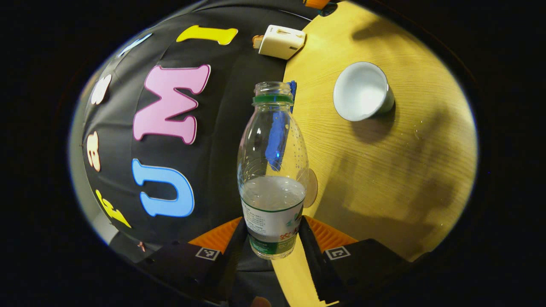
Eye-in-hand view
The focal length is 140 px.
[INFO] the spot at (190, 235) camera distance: 53 centimetres
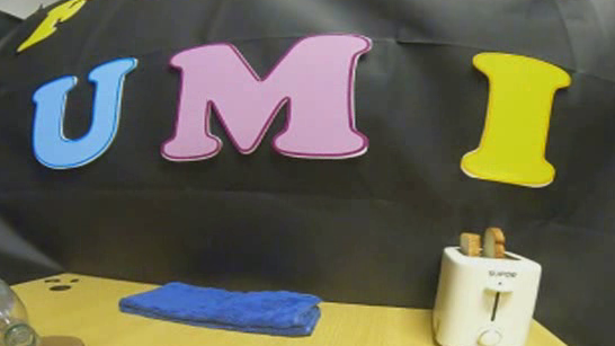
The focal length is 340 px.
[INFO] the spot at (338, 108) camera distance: 57 centimetres
